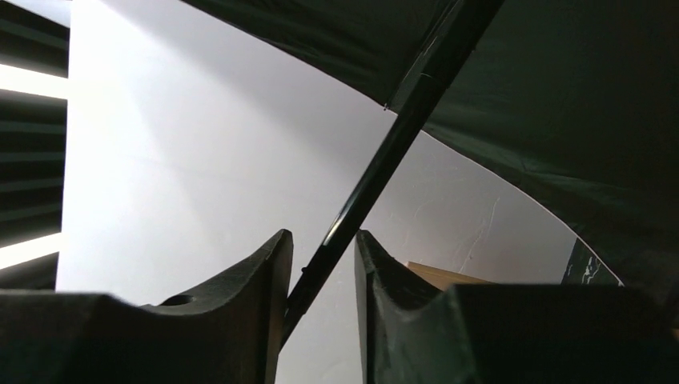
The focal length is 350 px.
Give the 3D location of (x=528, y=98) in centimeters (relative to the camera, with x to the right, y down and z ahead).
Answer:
(19.7, -10.1, 36.1)

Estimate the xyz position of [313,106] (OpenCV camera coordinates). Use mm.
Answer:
(-47, -157, 615)

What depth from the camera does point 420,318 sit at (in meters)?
0.043

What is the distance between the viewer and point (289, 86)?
616 millimetres

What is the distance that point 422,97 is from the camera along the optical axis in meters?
0.108

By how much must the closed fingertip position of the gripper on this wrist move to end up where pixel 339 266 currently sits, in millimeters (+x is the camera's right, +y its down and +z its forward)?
(7, 116, 504)

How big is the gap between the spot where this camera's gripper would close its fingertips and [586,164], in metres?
0.337

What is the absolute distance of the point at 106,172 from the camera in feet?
2.274

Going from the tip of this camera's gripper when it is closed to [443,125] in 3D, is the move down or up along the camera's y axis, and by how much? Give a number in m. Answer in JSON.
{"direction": "up", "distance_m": 0.107}

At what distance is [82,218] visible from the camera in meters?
0.716

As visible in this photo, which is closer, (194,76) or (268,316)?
(268,316)

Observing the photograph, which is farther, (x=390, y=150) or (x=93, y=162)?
(x=93, y=162)

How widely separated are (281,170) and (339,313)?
293mm

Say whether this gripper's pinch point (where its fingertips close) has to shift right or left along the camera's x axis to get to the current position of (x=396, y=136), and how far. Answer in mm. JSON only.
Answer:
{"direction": "right", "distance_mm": 26}

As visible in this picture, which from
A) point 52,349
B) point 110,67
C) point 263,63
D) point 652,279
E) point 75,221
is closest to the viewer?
point 52,349

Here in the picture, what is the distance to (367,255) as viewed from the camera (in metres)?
0.110

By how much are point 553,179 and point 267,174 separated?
45.6cm

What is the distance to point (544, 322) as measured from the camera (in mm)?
32

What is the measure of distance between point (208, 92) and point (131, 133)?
181mm

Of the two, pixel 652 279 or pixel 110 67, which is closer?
pixel 652 279

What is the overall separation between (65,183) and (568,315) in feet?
2.944

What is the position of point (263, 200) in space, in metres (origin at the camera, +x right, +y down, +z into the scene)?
(-0.145, 0.009, 0.653)

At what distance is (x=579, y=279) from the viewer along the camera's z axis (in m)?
0.500

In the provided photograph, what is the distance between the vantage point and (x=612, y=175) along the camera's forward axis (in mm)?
344

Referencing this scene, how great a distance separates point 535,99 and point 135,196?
70.5cm

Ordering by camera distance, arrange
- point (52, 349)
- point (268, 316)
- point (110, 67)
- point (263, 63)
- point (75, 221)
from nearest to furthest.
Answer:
point (52, 349), point (268, 316), point (263, 63), point (110, 67), point (75, 221)

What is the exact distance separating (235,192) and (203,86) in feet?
0.669
